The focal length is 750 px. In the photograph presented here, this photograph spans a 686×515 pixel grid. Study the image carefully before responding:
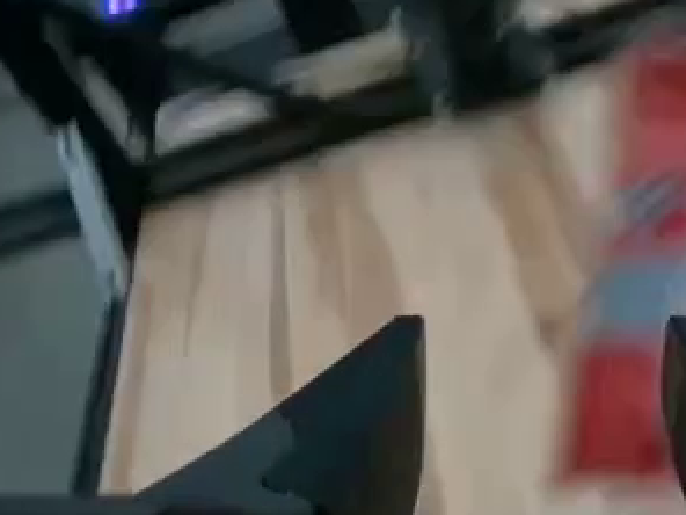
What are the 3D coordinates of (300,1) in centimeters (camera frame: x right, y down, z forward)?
(-6.1, -38.9, 115.7)

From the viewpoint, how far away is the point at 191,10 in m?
1.18

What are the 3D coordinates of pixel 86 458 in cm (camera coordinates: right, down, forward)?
(-17.4, 13.9, 57.1)

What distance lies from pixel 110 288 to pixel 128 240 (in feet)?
0.23

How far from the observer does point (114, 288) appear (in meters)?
0.69

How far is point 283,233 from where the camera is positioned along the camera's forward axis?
2.228ft

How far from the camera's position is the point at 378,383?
3.26 inches

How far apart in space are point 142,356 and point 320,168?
0.24 meters

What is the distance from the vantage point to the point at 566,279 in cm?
53.4

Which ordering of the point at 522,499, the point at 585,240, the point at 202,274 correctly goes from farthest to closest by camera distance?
the point at 202,274 → the point at 585,240 → the point at 522,499

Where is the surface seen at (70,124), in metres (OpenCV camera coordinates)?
(-0.236, -0.119, 0.715)

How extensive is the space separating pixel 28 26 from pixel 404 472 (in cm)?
65.4

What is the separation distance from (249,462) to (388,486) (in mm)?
22

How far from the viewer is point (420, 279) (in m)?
0.58

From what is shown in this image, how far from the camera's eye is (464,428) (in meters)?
0.48

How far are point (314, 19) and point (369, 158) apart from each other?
529 millimetres

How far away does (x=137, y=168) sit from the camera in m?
0.79

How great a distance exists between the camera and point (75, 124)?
2.352ft

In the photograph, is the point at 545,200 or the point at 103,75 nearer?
the point at 545,200

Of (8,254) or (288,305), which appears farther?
(8,254)

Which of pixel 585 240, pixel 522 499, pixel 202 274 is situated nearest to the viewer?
pixel 522 499

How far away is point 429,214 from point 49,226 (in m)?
0.38

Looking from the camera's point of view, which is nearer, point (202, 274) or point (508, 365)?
point (508, 365)
